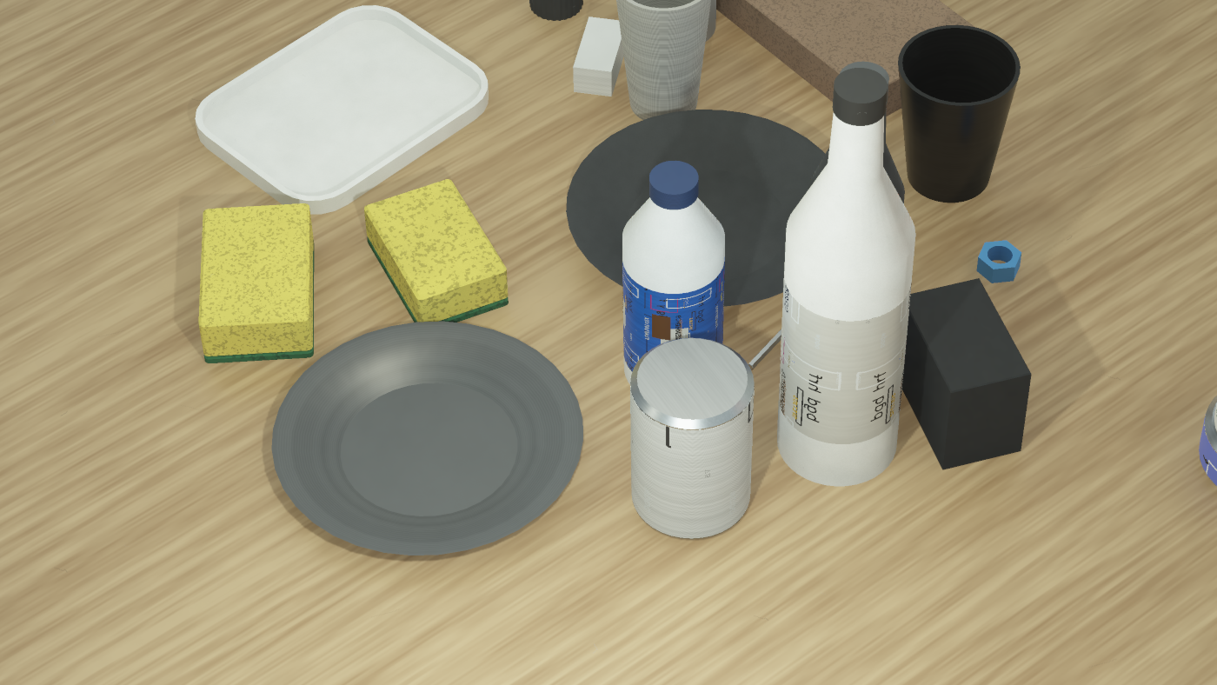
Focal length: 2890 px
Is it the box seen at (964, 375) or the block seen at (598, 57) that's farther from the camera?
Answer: The block
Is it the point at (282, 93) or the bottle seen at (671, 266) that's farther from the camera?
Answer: The point at (282, 93)
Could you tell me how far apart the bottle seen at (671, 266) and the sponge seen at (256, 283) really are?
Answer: 0.3 metres
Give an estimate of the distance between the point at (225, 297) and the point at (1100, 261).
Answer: 0.6 metres
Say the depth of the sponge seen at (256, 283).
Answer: 1.9 metres
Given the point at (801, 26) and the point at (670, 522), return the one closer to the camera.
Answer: The point at (670, 522)
